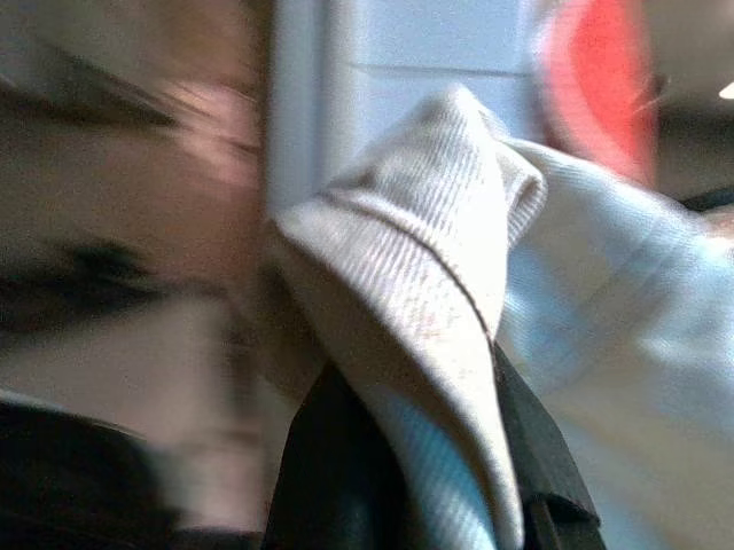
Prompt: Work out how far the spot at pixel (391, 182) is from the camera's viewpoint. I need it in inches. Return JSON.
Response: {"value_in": 3.0}

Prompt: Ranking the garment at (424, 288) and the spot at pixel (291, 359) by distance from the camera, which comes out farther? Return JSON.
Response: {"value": "spot at pixel (291, 359)"}

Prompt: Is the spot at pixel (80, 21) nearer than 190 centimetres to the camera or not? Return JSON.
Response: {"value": true}

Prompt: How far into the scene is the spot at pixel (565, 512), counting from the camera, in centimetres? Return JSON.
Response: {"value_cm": 6.1}

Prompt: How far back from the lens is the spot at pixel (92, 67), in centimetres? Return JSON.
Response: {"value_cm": 87.1}

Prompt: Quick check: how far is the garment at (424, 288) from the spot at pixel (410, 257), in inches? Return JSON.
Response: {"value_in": 0.2}

